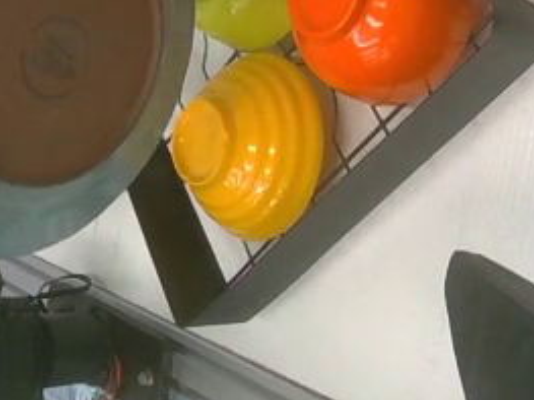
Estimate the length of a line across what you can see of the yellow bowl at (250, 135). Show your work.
Real size ≈ 10.5 cm
Edge pixels: (198, 205), (313, 90)
Apparent size = sqrt((313 - 198)^2 + (205 - 90)^2) = 163 px
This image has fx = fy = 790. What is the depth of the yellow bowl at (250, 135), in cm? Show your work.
Distance = focal length * real size / apparent size = 790 * 10.5 / 163 = 50.9 cm
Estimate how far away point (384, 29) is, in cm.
40.1
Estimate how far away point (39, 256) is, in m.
0.838
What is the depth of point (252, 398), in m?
0.569
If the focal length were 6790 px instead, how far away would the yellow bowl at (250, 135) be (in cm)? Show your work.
Distance = focal length * real size / apparent size = 6790 * 10.5 / 163 = 437.4 cm
